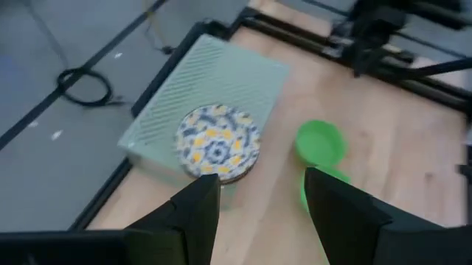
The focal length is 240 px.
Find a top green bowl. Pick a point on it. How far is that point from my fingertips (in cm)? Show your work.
Where the fingertips would meet: at (260, 176), depth ≈ 11.0 cm
Top green bowl: at (320, 143), depth ≈ 59.5 cm
Ahead = object depth - fingertip depth = 59.5 - 11.0 = 48.5 cm
Right of the fingertips ≈ 19.6 cm
Down from the fingertips ≈ 0.2 cm
Straight-line distance = √(ahead² + right² + down²) = √(48.5² + 19.6² + 0.2²) = 52.3 cm
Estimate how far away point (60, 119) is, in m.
1.546
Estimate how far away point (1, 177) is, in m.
1.352
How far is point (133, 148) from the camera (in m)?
0.406
